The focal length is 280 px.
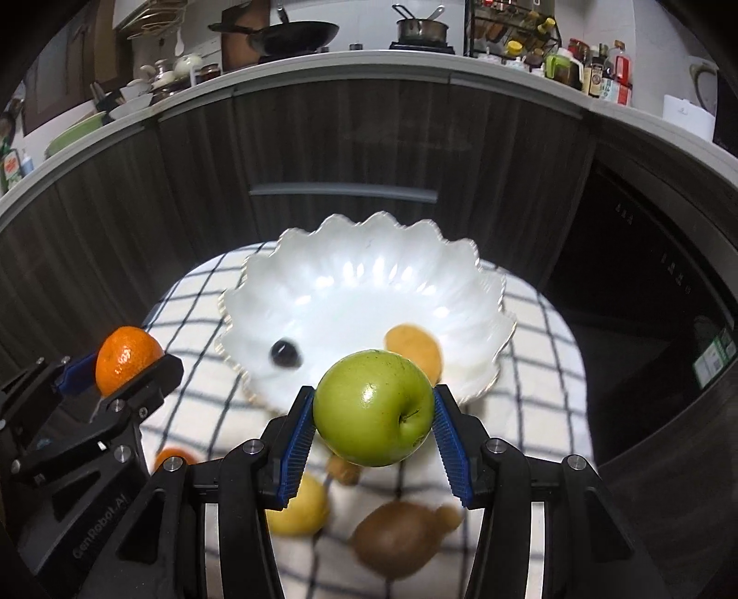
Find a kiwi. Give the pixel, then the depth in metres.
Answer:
[399,537], 0.139 metres

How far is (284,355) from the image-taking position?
261 mm

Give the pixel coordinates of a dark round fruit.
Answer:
[284,354]

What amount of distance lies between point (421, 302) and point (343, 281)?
10.1 cm

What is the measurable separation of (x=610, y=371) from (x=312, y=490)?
2.444 ft

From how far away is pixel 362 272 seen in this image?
0.367 m

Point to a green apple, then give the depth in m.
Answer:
(373,408), 0.091 m

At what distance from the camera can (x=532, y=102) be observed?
0.457 metres

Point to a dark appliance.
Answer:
[659,295]

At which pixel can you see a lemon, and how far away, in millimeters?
(298, 507), 150 millimeters

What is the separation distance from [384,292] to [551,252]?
2.255ft

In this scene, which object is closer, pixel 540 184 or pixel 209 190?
pixel 540 184

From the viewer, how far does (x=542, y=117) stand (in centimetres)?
47.8

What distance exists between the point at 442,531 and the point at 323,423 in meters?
0.139

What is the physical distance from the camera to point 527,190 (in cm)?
63.5

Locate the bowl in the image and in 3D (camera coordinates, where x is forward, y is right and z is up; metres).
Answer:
(360, 277), at (0.365, -0.017, 0.051)

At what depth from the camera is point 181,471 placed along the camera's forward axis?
0.056m

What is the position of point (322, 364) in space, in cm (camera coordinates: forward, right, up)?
(27.8, -5.1, -4.8)

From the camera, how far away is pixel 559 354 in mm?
289

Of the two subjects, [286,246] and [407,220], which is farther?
[407,220]

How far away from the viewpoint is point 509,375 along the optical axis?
27.3 cm

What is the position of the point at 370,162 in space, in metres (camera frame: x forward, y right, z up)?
(0.682, -0.010, 0.410)

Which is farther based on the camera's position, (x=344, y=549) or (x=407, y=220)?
(x=407, y=220)
